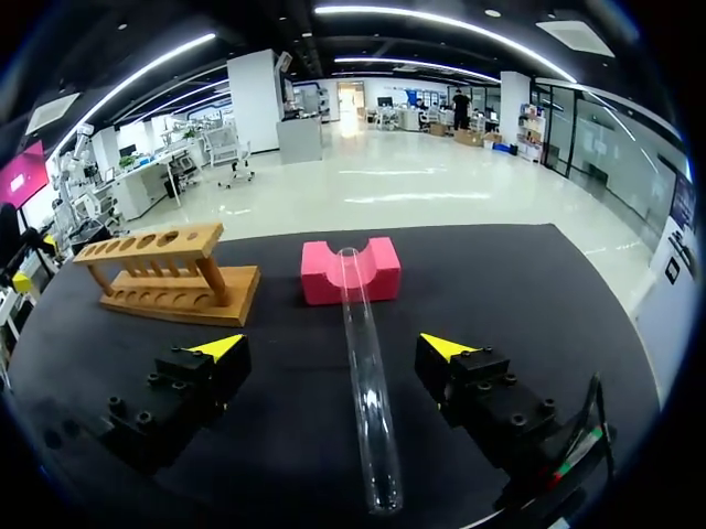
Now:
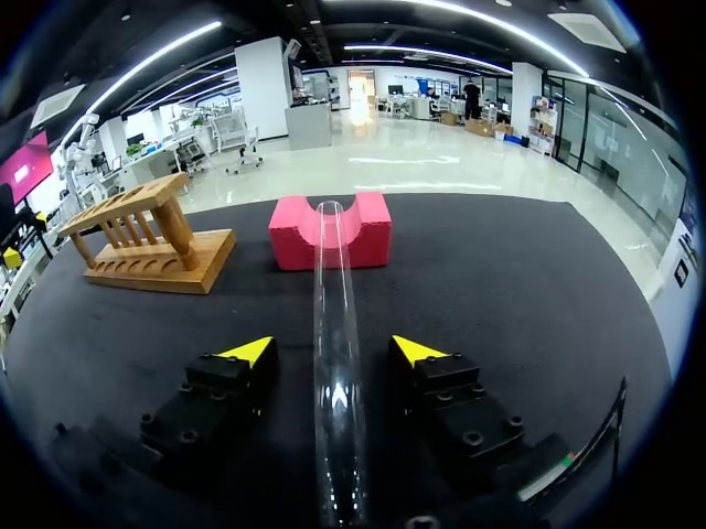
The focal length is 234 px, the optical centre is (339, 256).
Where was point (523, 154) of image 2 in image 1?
[511, 163]
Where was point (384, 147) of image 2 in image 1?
[374, 159]
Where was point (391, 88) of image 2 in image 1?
[380, 100]
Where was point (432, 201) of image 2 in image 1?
[430, 234]
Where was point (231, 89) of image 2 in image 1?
[222, 101]
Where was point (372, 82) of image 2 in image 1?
[361, 93]
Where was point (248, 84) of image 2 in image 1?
[240, 97]
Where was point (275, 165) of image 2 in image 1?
[267, 180]
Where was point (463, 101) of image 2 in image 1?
[452, 112]
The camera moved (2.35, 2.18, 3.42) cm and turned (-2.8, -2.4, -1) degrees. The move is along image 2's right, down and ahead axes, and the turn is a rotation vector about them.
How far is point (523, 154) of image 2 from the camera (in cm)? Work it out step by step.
In image 1: (511, 163)
Lens distortion: too large to triangulate
Depth ≈ 331.0 cm
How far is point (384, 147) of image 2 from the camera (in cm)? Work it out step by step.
In image 1: (374, 159)
Lens distortion: too large to triangulate
Depth ≈ 323.9 cm
